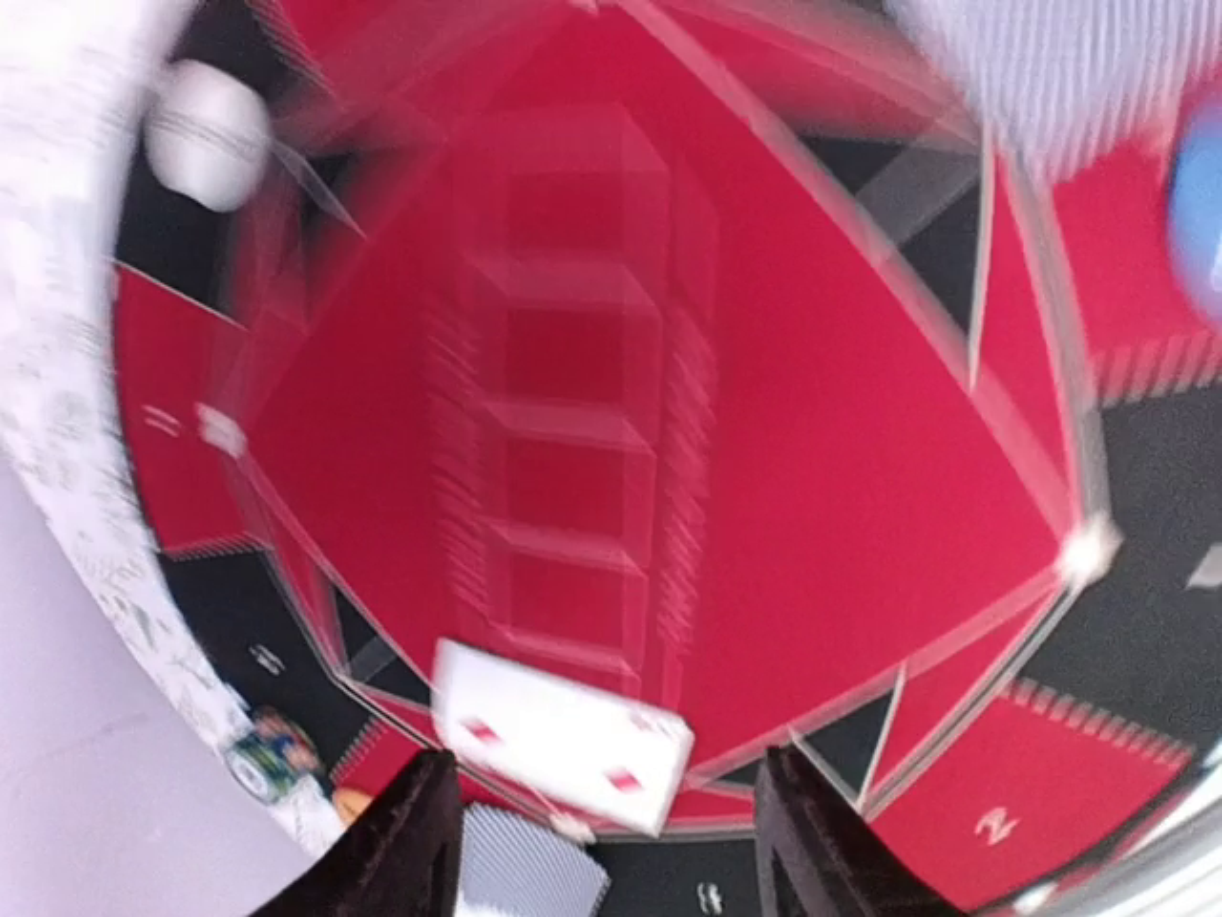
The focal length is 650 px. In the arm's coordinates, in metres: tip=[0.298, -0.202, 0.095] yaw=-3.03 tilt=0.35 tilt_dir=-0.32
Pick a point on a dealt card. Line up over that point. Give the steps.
Dealt card: at (604, 753)
Going straight down, the gripper lands at: (711, 549)
Offset right in the image ≈ -0.031 m
Offset up in the image ≈ -0.084 m
Image right, in the arm's axes = (cos(yaw), sin(yaw)) = (cos(-3.03), sin(-3.03)) = (-0.994, -0.111)
Image up, in the arm's axes = (-sin(yaw), cos(yaw)) = (0.111, -0.994)
Move = offset right × image right + offset up × image up = -0.031 × (-0.994, -0.111) + (-0.084) × (0.111, -0.994) = (0.021, 0.087) m
New position = tip + move = (0.298, -0.202) + (0.021, 0.087) = (0.319, -0.115) m
Length of the move = √(0.021² + 0.087²) = 0.089 m
Lined up to begin with (within 0.02 m)? 0.089 ≥ 0.02, so no
